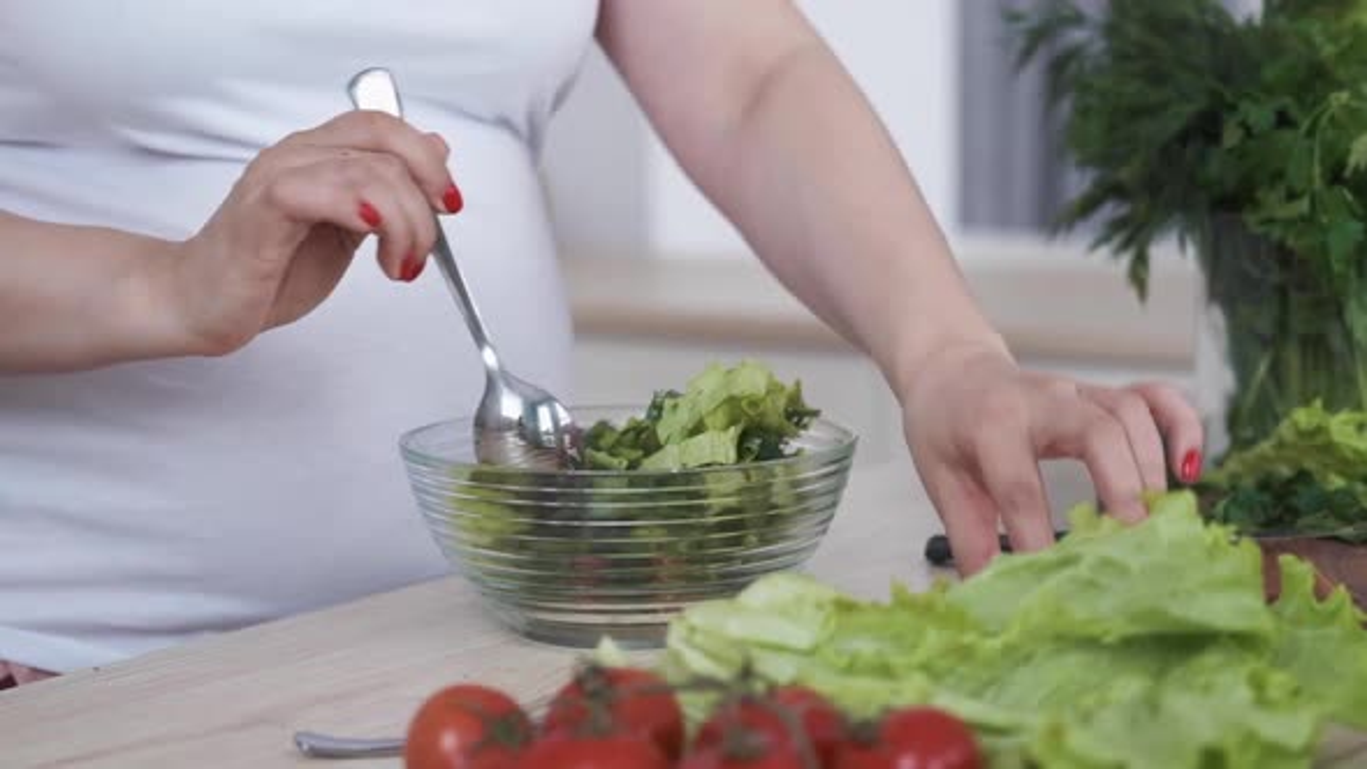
Give me the range from the camera to the spoon handle at (390, 103).
A. 81 cm
B. 158 cm
=> B. 158 cm
What distance is the glass bowl from the camera at?
A. 258 cm
B. 147 cm
=> B. 147 cm
How much distance separates the camera from the red vegetable at (619, 707)?
A. 119 cm
B. 215 cm
C. 66 cm
=> A. 119 cm
between the spot at pixel (1356, 84) and the metal spoon at (506, 397) which is further from camera
A. the metal spoon at (506, 397)
B. the spot at pixel (1356, 84)
=> B. the spot at pixel (1356, 84)
Say the depth of the spot at pixel (158, 531).
A. 166 cm
B. 83 cm
=> A. 166 cm
From the camera, how far is the spot at pixel (448, 330)?
A. 102 cm
B. 172 cm
=> B. 172 cm
Please verify whether the lens is less than 80 cm from the spot at pixel (566, 499).
A. No
B. Yes
=> A. No
